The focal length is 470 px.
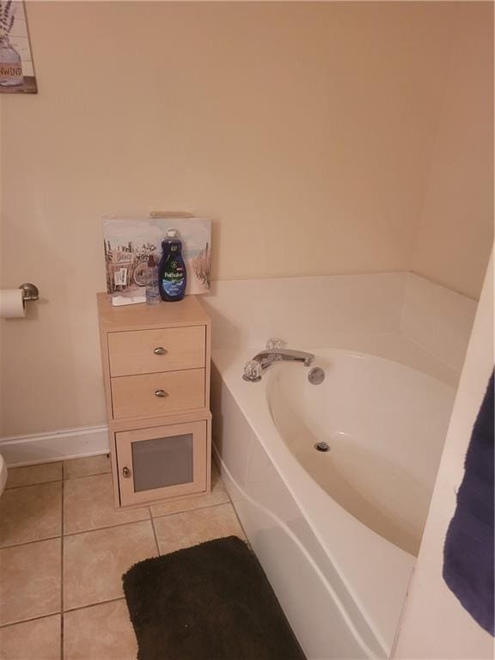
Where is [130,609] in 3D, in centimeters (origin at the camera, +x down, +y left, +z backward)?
(80, 34, -134)

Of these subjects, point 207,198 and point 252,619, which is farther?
point 207,198

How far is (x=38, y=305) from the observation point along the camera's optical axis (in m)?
1.68

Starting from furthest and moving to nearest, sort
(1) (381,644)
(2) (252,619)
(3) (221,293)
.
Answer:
(3) (221,293) > (2) (252,619) > (1) (381,644)

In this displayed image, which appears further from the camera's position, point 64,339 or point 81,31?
point 64,339

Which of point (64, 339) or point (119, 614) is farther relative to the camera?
point (64, 339)

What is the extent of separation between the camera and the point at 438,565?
519 mm

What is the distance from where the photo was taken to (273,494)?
52.3 inches

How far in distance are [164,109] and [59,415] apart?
3.99ft

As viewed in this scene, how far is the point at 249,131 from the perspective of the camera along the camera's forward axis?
168 cm

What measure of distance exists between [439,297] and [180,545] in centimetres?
137

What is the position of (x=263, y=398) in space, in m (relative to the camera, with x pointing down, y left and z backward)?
(0.24, -0.05, -1.61)

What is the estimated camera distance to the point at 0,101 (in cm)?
142

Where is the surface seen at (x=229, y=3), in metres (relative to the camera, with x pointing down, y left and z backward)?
(-1.06, 0.06, -1.51)

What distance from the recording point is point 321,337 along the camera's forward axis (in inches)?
81.7

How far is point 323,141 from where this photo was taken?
1780mm

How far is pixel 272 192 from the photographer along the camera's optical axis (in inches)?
70.6

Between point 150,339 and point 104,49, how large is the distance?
36.3 inches

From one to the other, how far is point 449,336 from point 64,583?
162 centimetres

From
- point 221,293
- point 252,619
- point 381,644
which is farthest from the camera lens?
point 221,293

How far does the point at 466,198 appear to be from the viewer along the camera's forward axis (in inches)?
69.3

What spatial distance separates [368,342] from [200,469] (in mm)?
902

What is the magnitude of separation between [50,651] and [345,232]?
1717 mm
